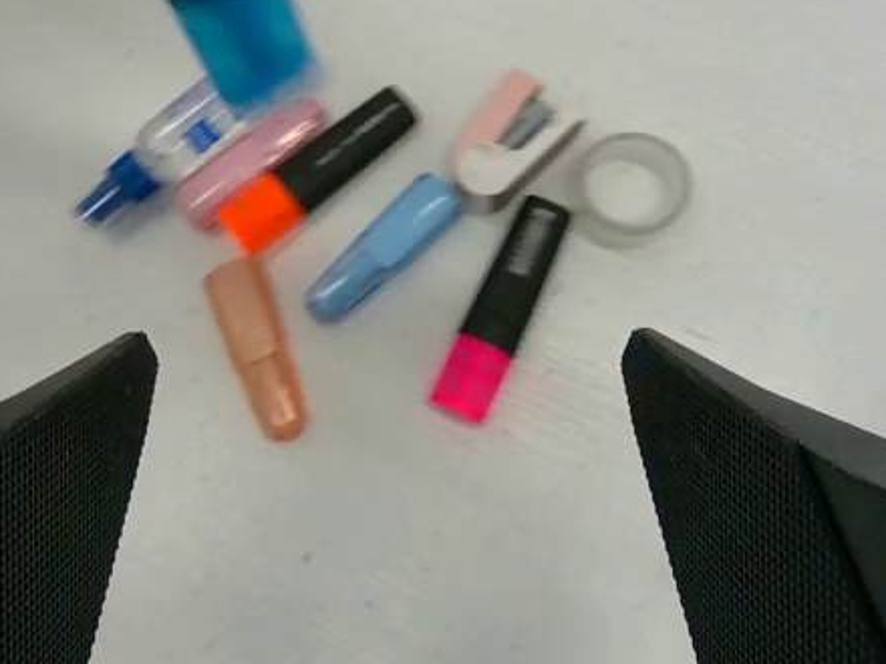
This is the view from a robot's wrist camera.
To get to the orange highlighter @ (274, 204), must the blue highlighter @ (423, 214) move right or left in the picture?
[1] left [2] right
[1]

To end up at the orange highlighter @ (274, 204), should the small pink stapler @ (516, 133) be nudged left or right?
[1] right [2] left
[2]

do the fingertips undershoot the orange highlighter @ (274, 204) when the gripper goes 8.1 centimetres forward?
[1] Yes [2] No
[1]

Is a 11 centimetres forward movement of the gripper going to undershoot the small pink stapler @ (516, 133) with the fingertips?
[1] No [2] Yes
[2]

